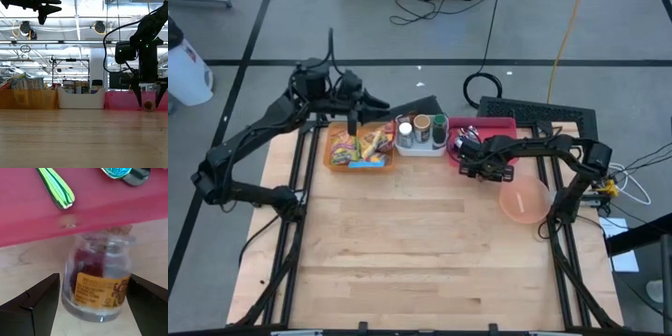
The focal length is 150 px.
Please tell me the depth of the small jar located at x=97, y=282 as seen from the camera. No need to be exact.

About 8 cm

